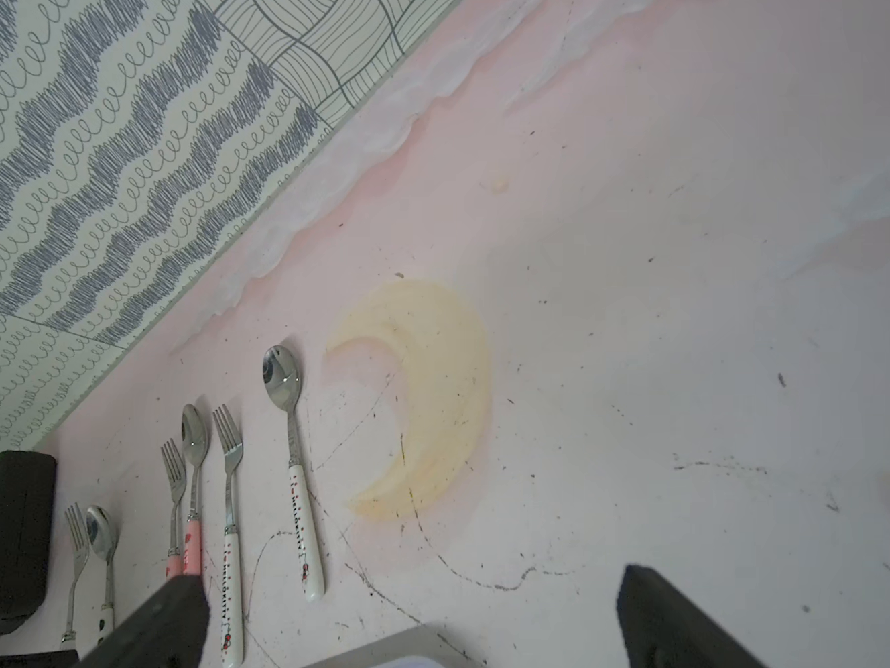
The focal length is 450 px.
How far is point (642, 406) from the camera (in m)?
0.208
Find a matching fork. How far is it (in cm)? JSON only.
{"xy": [232, 440], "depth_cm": 38.8}
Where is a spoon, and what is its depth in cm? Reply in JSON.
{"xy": [281, 373], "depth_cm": 35.5}
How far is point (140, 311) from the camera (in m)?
0.579
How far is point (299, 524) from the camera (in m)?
0.299
